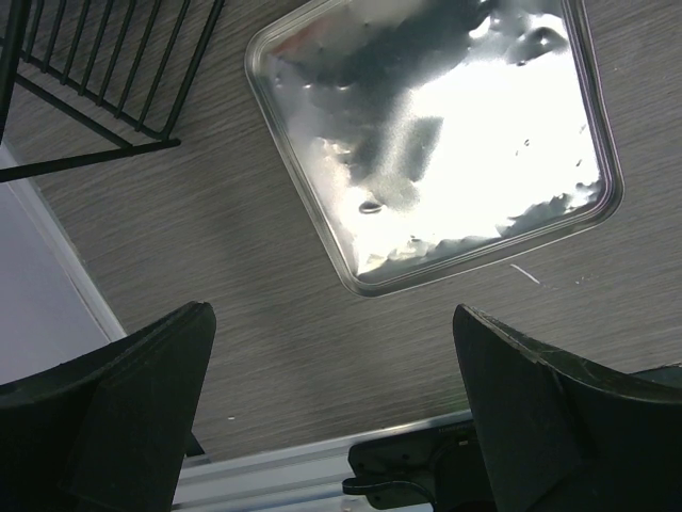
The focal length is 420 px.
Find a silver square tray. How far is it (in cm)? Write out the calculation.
Position in the image: (439, 127)
Edge pixels: (285, 165), (597, 79)
Span in pixels = sqrt((597 - 285)^2 + (165 - 79)^2) = 324 px
Physical span: about 19.3 cm
Depth = focal length * physical span / span in pixels = 420 * 19.3 / 324 = 25.0 cm
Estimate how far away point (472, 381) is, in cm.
12.9
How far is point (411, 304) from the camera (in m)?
0.305
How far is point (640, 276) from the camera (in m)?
0.273
